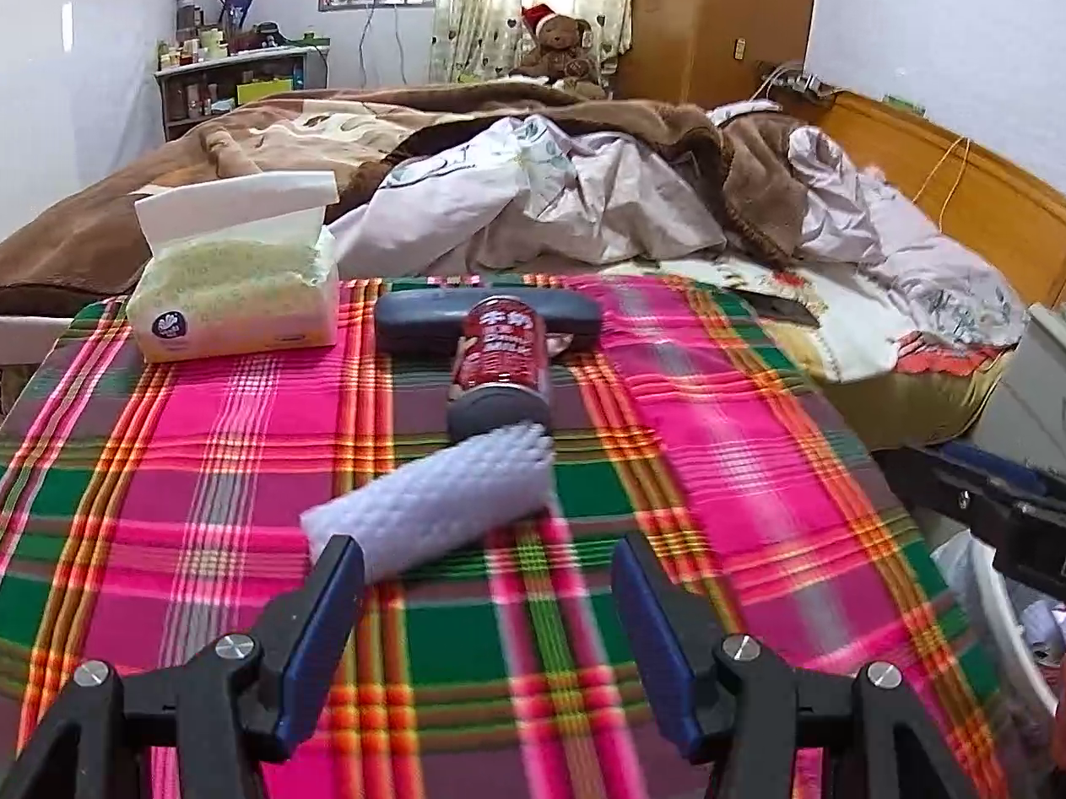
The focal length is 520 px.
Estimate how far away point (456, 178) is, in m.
0.557
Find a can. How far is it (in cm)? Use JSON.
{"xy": [500, 380], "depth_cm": 23.3}
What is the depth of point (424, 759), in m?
0.149
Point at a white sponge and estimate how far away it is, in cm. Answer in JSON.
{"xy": [448, 498], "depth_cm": 20.4}
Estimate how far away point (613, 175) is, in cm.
70.1
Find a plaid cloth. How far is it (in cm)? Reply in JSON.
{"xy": [485, 768], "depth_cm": 14.8}
